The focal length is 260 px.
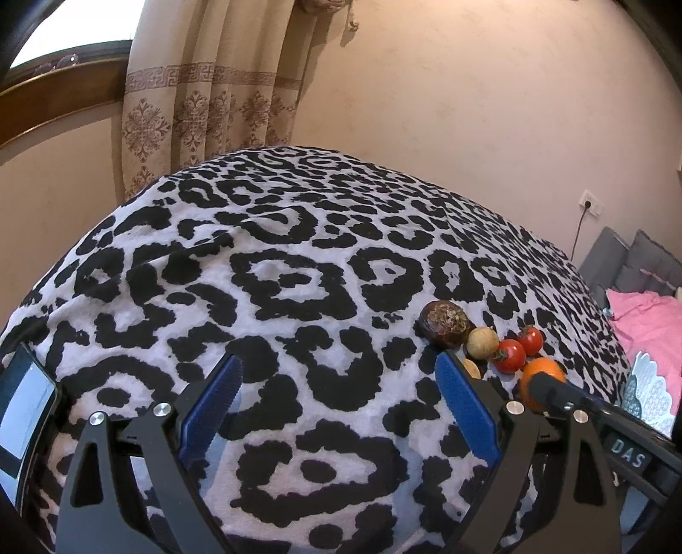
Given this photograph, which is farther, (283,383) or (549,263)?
(549,263)

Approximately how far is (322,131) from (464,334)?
1.164 metres

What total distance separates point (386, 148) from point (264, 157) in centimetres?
84.9

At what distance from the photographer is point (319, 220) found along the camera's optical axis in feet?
0.847

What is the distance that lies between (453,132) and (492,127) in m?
0.184

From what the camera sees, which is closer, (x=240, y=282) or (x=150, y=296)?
(x=150, y=296)

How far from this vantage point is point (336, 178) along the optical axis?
36.8cm

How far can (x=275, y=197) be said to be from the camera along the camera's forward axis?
0.266 m

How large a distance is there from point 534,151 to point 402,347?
122.4cm

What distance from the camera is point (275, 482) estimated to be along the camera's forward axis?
0.304 feet

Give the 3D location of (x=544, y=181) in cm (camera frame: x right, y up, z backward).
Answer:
(95.5, 46.2, -86.8)

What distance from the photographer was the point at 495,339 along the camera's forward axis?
0.170 meters

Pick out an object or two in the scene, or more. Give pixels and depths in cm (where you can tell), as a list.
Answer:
- pink blanket [648, 320]
- cloth [264, 239]: 21.5 cm
- patterned curtain [205, 90]: 40.7 cm
- dark fruit [446, 329]: 17.3 cm
- tan fruit [483, 343]: 16.9 cm
- orange [543, 365]: 13.0 cm

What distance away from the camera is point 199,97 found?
412mm

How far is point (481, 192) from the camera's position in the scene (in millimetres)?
1012

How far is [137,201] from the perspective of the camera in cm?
18.9

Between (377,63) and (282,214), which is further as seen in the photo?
(377,63)

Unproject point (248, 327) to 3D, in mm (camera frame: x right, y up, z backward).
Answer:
(-55, -29, -155)
